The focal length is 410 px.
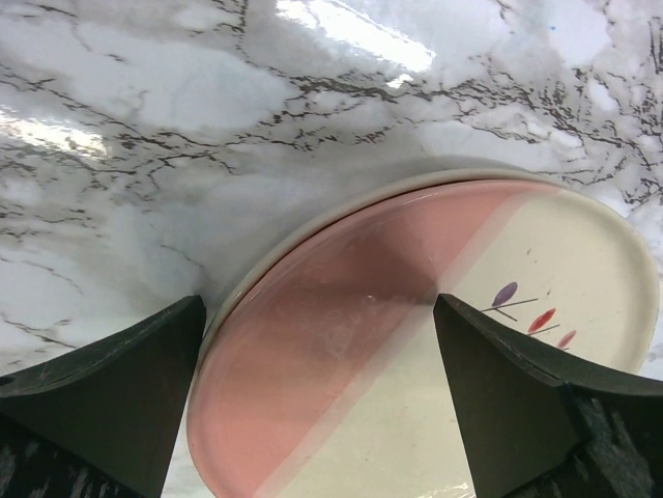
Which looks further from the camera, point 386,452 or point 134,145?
point 386,452

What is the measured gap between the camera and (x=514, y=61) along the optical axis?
0.442 ft

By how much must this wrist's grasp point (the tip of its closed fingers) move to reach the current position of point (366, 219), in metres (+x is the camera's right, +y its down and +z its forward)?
(0.017, -0.031, -0.006)

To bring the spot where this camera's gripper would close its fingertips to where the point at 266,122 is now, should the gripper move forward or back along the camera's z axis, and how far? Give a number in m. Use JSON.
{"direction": "back", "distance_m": 0.023}

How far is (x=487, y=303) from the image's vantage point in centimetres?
17.8

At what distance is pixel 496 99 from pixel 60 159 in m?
0.14

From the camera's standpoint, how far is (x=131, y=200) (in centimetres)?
12.8

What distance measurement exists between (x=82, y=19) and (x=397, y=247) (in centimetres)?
11.6

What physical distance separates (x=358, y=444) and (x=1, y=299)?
0.16m

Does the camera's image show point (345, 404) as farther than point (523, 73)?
Yes

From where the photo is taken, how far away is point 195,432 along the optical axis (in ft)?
0.55

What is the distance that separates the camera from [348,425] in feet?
0.64

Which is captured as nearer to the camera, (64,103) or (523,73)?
(64,103)

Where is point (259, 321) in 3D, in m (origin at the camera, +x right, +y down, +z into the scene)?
(-0.028, 0.026, 0.152)

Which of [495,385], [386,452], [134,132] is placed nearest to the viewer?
[495,385]

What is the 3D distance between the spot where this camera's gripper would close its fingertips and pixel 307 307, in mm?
8

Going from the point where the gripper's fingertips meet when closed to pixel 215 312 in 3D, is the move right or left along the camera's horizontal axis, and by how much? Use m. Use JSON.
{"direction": "left", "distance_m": 0.039}

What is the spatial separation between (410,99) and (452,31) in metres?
0.02

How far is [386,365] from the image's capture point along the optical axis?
7.13 inches

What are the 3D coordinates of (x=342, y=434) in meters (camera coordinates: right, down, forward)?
(0.004, 0.088, 0.195)

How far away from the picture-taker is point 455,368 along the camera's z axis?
125 millimetres

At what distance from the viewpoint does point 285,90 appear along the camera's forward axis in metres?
0.12

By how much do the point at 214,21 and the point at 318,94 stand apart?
0.115ft

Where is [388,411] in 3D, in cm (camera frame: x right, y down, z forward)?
(2.6, 7.7, 19.6)

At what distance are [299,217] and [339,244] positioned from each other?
17 mm

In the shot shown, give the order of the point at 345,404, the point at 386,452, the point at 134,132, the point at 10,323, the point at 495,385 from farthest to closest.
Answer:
the point at 386,452, the point at 345,404, the point at 10,323, the point at 134,132, the point at 495,385

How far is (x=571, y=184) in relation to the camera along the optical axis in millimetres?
166
